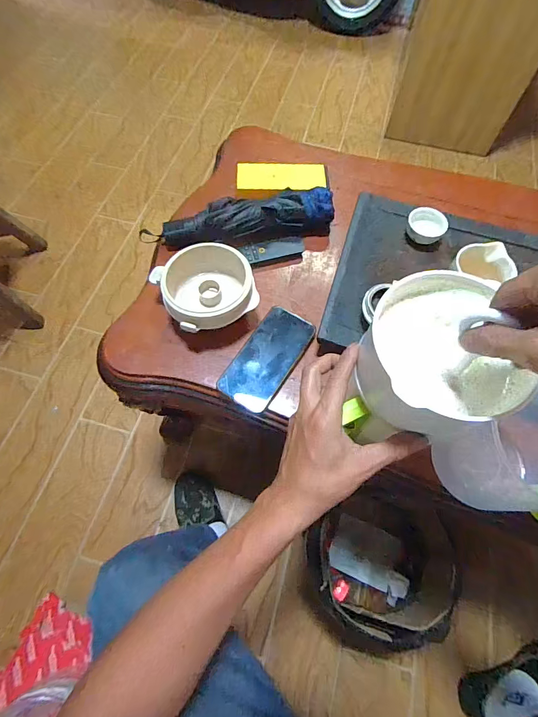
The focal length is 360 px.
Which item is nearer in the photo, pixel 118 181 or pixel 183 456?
pixel 183 456

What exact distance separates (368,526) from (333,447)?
52.9cm

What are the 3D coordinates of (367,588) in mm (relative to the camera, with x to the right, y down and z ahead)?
(188, 439, 691)

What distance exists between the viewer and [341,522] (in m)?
0.769

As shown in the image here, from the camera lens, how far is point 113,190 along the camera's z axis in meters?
1.248

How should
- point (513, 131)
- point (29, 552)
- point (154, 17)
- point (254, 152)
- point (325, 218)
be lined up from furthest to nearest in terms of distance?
point (154, 17) → point (513, 131) → point (29, 552) → point (254, 152) → point (325, 218)

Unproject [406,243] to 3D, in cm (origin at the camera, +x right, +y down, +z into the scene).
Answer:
(21.5, -17.9, 56.6)

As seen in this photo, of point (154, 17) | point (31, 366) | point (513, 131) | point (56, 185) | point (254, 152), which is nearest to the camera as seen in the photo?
point (254, 152)

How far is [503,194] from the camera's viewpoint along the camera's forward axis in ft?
2.237

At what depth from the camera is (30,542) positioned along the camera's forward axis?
845 mm

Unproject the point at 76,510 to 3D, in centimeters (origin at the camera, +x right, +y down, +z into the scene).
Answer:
(-46.0, 36.3, 86.7)

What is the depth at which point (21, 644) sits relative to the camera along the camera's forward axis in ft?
2.441

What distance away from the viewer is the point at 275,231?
1.900 feet

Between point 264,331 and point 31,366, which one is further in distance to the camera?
point 31,366

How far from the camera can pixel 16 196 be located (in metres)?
1.191

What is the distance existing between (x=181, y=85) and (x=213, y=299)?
5.186ft

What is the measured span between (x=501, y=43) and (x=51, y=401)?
5.596 feet

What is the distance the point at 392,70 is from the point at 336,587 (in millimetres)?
1994

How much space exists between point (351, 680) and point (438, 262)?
2.693 feet

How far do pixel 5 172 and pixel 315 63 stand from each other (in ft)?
4.491

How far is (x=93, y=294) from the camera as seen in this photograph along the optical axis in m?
1.113

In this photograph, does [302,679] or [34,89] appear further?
[34,89]

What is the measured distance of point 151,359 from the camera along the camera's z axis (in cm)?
50.6
